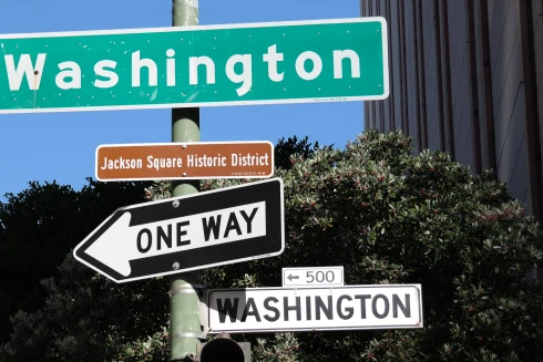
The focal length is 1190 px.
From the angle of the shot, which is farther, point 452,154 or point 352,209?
point 452,154

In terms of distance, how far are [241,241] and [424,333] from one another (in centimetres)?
981

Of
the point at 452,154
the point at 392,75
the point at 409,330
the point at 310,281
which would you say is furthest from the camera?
the point at 392,75

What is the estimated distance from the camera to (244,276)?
16.5m

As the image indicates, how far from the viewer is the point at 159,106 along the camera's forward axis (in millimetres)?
6886

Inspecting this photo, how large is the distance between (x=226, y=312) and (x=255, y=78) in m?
1.37

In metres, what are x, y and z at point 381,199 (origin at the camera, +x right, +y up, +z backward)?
(1.55, -0.26, -16.76)

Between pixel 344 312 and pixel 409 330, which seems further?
pixel 409 330

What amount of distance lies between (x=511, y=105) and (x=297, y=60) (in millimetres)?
18022

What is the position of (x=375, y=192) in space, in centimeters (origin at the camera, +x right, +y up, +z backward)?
(145, -16, -1674)

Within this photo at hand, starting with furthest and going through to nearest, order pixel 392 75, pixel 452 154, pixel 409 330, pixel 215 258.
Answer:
pixel 392 75, pixel 452 154, pixel 409 330, pixel 215 258

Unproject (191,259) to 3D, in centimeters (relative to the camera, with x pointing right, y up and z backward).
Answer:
(-44, -43, -651)

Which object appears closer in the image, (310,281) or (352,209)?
(310,281)

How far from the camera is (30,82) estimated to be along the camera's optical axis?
700cm

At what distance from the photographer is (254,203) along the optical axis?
21.5ft

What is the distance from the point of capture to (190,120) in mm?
6903

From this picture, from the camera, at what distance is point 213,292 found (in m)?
6.87

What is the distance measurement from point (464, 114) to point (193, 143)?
25.7 meters

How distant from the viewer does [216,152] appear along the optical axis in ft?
22.0

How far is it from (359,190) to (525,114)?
6680 millimetres

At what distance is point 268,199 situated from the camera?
654 centimetres

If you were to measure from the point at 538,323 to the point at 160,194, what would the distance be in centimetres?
561

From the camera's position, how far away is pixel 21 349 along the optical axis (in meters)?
18.4
